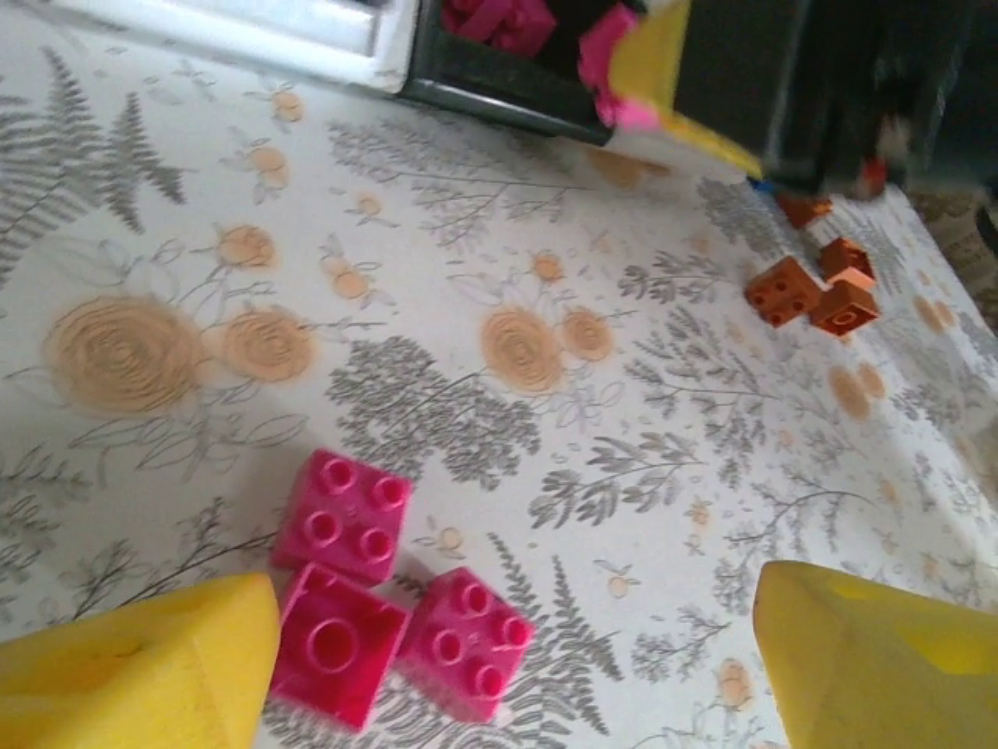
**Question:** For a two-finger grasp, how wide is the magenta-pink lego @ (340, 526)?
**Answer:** Looks like 32 mm.

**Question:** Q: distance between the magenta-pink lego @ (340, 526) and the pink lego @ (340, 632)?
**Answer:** 27 mm

